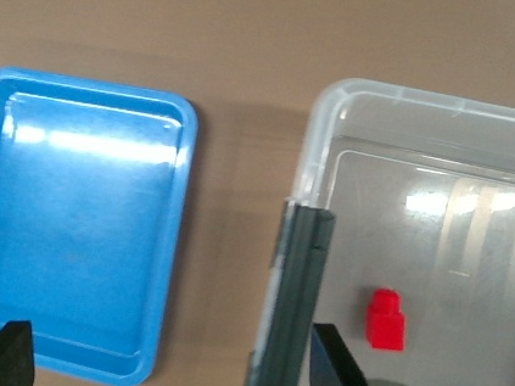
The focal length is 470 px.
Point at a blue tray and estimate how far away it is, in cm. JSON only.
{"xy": [71, 221], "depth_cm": 55.7}
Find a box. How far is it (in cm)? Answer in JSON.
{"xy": [343, 112], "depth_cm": 37.0}
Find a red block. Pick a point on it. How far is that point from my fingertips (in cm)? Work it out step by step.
Where the fingertips would meet: at (171, 350), depth: about 16.4 cm
Red block: at (385, 317), depth: about 46.4 cm
Forward = object depth - fingertip depth = 46.4 - 16.4 = 30.0 cm
Right of the fingertips: about 19.2 cm
Down from the fingertips: about 8.1 cm
Total distance = sqrt(forward^2 + right^2 + down^2) = sqrt(30.0^2 + 19.2^2 + 8.1^2) = 36.5 cm
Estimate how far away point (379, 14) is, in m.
0.510
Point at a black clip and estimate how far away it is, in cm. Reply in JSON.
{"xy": [295, 325], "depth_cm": 35.6}
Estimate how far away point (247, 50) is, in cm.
52.9
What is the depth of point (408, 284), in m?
0.502
